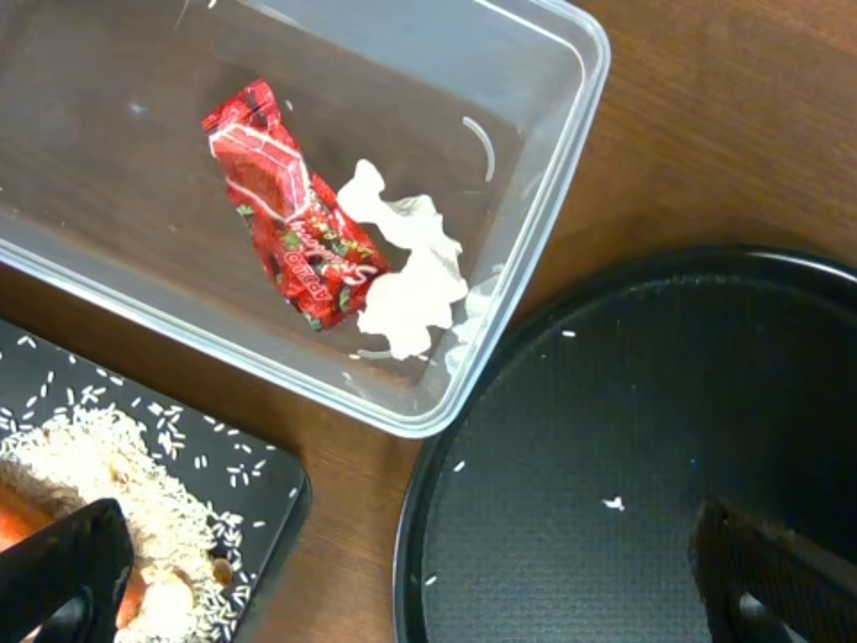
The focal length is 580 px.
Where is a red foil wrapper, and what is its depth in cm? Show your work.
Location: (320, 258)
Opposite edges: (219, 107), (356, 312)
Size in the image = √((356 - 219)² + (312 - 107)²) = 247 px
Actual size ≈ 13.0 cm
Distance = focal length × actual size / size in the image = 580 × 13.0 / 247 = 30.5 cm
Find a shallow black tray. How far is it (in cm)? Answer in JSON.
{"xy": [757, 383], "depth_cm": 32.6}
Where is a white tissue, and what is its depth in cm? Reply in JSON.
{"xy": [411, 295], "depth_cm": 29.4}
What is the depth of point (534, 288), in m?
0.33
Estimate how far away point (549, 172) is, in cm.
23.3
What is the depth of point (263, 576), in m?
0.31
